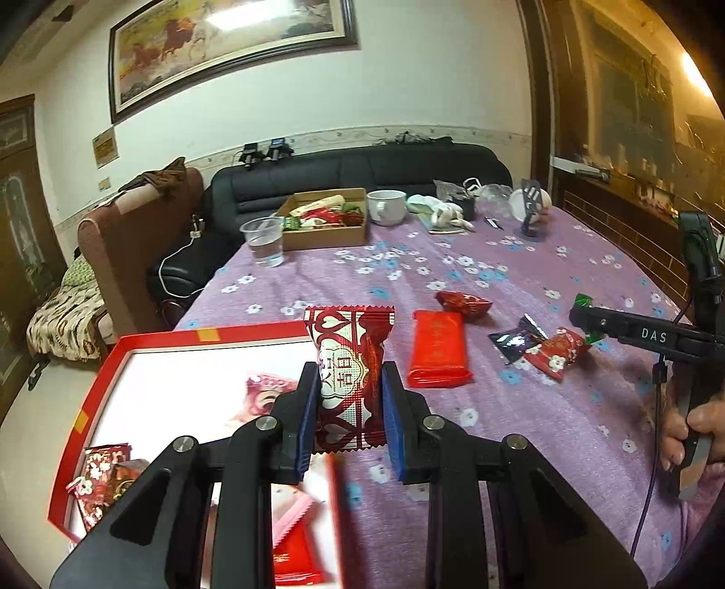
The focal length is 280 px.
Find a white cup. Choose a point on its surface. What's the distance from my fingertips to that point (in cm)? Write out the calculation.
Where the fingertips would meet: pixel (348, 370), depth ≈ 13.1 cm
White cup: pixel (386, 205), depth ≈ 55.9 cm
Forward = object depth - fingertip depth = 55.9 - 13.1 = 42.8 cm
Right of the fingertips ≈ 7.8 cm
Down from the fingertips ≈ -22.6 cm
Distance = sqrt(forward^2 + right^2 + down^2) = sqrt(42.8^2 + 7.8^2 + (-22.6)^2) = 49.0 cm
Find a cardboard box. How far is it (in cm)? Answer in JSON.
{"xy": [323, 236], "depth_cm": 50.9}
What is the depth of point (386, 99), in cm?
142.7
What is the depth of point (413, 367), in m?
0.251
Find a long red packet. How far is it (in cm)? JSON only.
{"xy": [348, 336], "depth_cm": 11.8}
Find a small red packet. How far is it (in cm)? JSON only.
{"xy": [439, 364], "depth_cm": 24.7}
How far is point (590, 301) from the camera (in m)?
0.180
